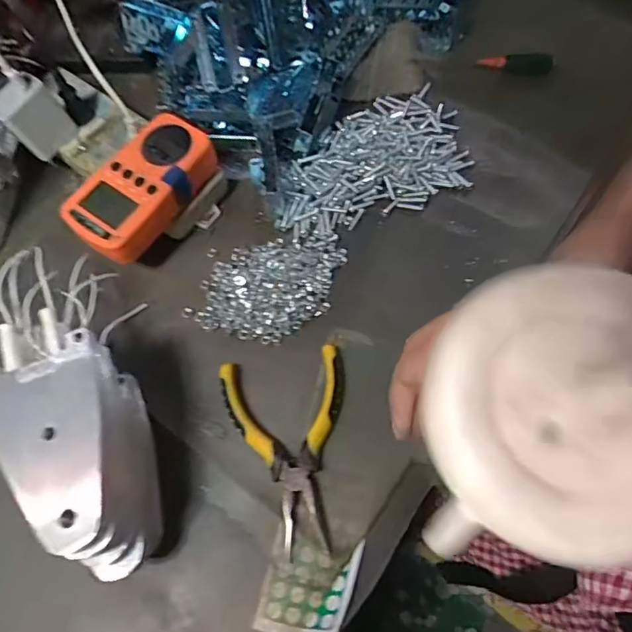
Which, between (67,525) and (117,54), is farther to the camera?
(117,54)

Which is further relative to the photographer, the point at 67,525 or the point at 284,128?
the point at 284,128

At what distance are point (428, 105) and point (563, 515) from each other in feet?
1.499

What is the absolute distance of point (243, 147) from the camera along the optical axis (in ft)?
1.626

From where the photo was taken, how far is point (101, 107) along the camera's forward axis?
482 mm

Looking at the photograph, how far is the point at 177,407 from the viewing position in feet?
1.330

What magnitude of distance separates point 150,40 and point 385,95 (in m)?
0.242

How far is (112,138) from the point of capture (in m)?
0.466

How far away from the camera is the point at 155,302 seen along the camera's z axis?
1.437 feet

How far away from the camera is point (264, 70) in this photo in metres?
0.501

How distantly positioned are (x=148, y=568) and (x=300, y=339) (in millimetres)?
202

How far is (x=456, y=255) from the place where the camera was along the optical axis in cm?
43.9

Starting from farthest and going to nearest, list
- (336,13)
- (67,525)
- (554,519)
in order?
(336,13) > (67,525) > (554,519)

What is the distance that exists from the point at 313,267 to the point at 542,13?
417mm

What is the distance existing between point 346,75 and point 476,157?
152 millimetres

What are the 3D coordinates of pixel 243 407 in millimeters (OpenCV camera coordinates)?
(-55, 70, 388)

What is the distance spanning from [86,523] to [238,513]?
0.115m

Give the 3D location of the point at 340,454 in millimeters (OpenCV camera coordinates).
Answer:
(19, 104, 383)

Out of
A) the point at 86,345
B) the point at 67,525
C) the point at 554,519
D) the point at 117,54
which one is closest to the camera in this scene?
the point at 554,519

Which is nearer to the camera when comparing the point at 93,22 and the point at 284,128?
the point at 284,128

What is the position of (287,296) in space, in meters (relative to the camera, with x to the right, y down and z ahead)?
(-0.024, -0.016, 0.425)

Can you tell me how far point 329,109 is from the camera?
0.495 metres

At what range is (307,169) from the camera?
0.475m
